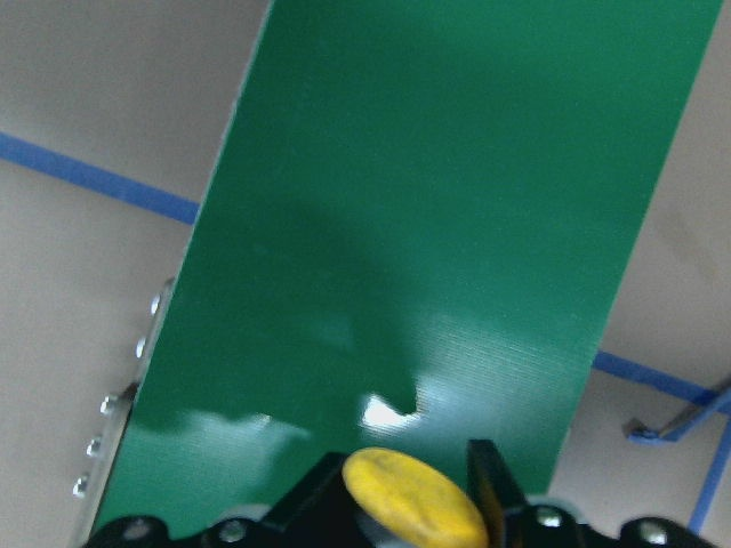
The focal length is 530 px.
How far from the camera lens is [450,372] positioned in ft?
0.603

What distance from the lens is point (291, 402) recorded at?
175 millimetres

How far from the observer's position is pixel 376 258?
17.5cm

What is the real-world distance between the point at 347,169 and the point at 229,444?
3.84 inches

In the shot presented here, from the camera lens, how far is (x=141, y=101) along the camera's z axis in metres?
0.224

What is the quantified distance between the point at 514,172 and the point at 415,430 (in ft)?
0.313

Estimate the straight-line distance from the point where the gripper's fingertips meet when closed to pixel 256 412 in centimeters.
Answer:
5.2

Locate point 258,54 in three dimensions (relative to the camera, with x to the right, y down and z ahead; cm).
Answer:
(-3.4, -6.7, 16.1)

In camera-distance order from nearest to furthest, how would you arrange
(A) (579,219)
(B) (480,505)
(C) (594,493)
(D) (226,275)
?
(B) (480,505)
(D) (226,275)
(A) (579,219)
(C) (594,493)

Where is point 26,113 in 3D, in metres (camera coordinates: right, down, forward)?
(-0.141, -0.066, 0.217)

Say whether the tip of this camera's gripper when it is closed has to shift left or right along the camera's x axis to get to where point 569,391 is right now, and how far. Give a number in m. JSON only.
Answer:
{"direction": "right", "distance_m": 0.061}

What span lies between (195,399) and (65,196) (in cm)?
11.6

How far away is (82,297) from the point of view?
0.228m

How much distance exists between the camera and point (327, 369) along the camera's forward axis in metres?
0.176

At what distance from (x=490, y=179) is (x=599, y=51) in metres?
0.059

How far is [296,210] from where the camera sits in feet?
0.553

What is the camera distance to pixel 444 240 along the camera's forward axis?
0.179 m

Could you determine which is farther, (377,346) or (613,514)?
(613,514)

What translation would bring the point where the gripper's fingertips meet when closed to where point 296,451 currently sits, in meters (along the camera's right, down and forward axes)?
(-0.037, 0.001, 0.016)

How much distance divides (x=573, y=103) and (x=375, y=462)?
0.137m

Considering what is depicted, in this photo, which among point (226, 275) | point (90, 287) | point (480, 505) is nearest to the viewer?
point (480, 505)

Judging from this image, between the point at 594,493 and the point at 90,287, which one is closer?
the point at 90,287

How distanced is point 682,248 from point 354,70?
8.35 inches

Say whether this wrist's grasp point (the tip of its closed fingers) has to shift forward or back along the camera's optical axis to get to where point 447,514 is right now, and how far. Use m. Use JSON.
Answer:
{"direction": "back", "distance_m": 0.039}

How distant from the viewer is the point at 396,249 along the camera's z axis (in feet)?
0.578

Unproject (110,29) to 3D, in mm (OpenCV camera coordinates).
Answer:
(-109, -102, 220)

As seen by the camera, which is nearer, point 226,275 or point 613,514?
point 226,275
